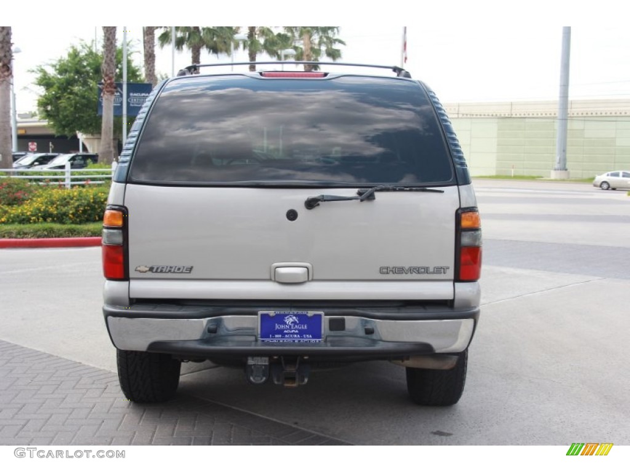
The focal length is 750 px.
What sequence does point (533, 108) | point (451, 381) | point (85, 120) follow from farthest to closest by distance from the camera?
point (533, 108)
point (85, 120)
point (451, 381)

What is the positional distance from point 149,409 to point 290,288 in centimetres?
156

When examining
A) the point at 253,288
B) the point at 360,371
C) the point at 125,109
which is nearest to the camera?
the point at 253,288

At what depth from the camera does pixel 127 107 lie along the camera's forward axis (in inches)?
1208

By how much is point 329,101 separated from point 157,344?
68.0 inches

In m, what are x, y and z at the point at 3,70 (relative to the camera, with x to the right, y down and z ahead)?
(-7.85, -4.17, 18.81)

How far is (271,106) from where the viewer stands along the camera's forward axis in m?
4.43

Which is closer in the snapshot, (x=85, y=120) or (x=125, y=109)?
(x=125, y=109)

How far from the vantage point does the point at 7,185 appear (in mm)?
16344

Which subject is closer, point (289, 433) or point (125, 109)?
point (289, 433)

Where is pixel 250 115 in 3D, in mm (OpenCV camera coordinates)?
(-378, -712, 4398)

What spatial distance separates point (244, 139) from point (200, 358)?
4.24ft

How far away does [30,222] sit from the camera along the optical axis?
15.0 meters

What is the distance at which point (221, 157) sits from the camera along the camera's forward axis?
13.9 feet

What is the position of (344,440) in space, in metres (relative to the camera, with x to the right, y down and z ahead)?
(0.18, 1.23, 4.47)

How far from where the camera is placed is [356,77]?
471 centimetres

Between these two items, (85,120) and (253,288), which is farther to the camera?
(85,120)

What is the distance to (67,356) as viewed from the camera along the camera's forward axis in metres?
6.30

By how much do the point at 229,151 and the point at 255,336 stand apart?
1.06 m

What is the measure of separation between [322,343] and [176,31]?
37.5m

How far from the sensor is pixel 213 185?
4.14 metres

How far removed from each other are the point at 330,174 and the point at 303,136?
31 cm

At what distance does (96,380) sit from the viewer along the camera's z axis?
18.4ft
